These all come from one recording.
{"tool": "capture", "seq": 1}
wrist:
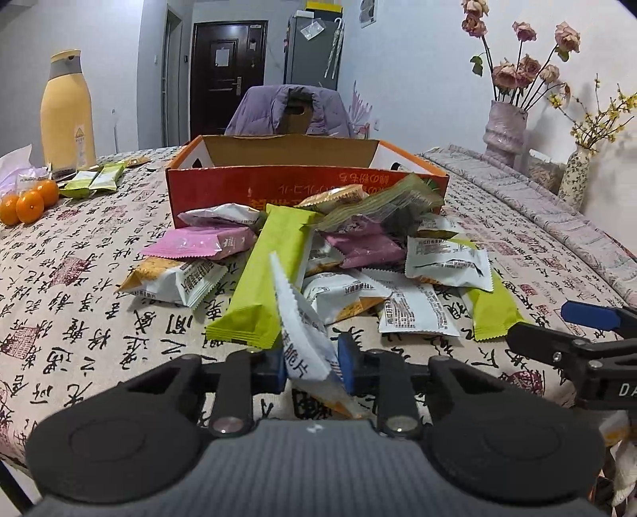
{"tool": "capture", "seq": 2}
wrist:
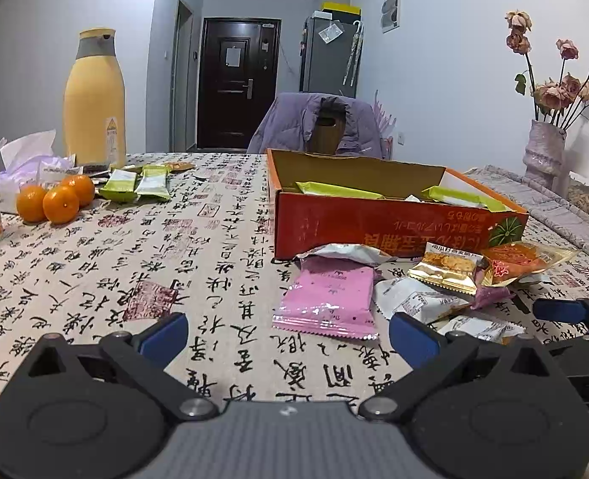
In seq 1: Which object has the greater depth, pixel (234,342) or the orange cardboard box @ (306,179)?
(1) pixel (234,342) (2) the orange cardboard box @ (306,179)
2
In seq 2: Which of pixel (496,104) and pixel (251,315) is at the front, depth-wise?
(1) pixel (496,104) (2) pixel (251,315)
2
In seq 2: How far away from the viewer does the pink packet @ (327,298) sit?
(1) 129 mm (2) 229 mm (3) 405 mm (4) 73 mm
2
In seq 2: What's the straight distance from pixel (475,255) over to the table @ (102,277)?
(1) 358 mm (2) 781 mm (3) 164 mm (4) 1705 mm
1
